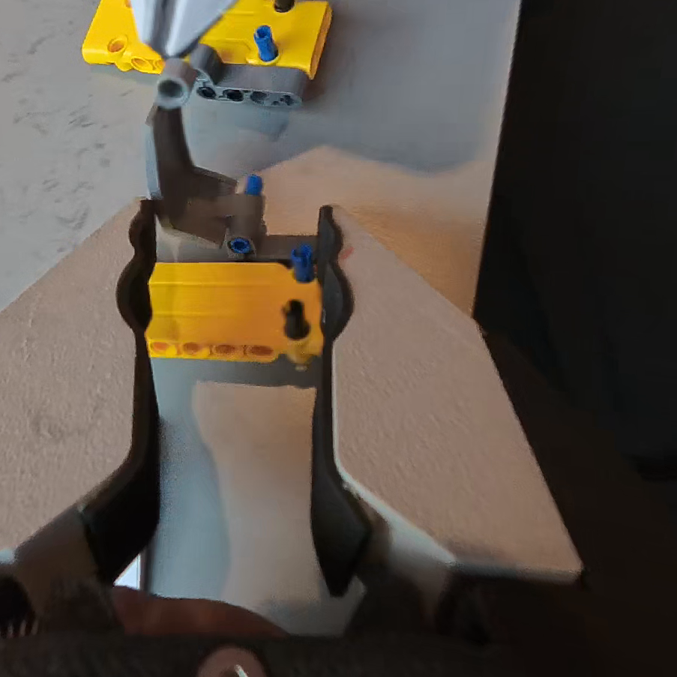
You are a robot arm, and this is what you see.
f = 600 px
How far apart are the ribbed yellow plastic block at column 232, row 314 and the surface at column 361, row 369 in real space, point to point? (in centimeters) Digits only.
5.4
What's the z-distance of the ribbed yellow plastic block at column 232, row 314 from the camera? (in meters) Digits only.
0.135
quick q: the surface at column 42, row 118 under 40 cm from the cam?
Yep.
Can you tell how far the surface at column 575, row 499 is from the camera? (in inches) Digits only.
3.1
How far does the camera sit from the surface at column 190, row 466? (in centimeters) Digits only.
15.0
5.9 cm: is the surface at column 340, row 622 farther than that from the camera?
Yep.
